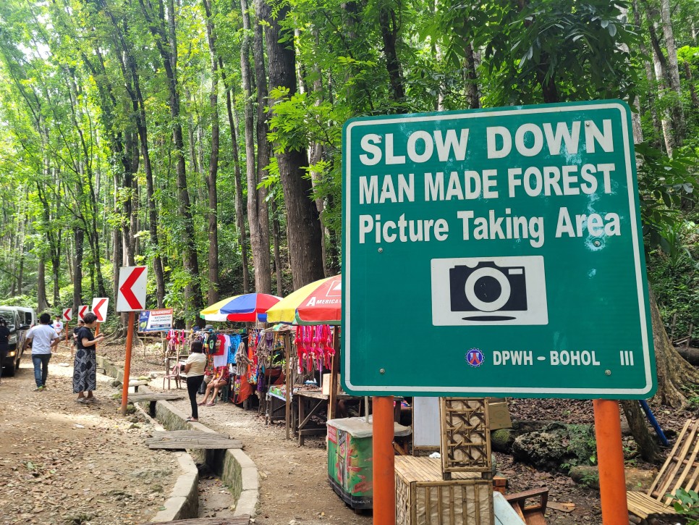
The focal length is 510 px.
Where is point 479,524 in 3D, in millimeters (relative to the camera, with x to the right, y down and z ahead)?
(1088, 2195, 4258)

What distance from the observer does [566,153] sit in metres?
1.72

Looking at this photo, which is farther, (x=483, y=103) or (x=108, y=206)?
(x=108, y=206)

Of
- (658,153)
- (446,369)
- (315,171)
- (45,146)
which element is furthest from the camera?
(45,146)

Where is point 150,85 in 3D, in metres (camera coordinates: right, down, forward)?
(-9.41, -8.39, 24.06)

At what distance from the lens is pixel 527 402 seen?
1133cm

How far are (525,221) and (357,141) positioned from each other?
66cm

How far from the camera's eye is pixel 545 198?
1704 mm

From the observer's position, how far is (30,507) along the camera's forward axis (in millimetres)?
5203

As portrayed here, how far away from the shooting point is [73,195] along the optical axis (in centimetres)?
3516

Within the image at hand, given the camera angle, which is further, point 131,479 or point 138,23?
point 138,23

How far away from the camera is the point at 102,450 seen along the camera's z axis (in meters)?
7.64

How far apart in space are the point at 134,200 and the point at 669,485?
28413 mm

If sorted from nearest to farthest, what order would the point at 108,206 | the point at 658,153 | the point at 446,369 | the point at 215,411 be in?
the point at 446,369 → the point at 658,153 → the point at 215,411 → the point at 108,206

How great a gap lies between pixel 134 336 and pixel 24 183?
55.3 feet

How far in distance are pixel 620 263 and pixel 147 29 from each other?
2544 cm

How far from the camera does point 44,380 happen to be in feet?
43.4

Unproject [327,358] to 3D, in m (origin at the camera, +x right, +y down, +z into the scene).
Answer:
(-0.45, 1.94, 10.25)

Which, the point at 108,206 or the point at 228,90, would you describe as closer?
the point at 228,90

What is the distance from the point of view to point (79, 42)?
25.2 metres

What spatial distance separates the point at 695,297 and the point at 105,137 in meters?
31.3

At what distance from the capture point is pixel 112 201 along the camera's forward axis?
1674 inches

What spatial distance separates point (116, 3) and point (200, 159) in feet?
41.2
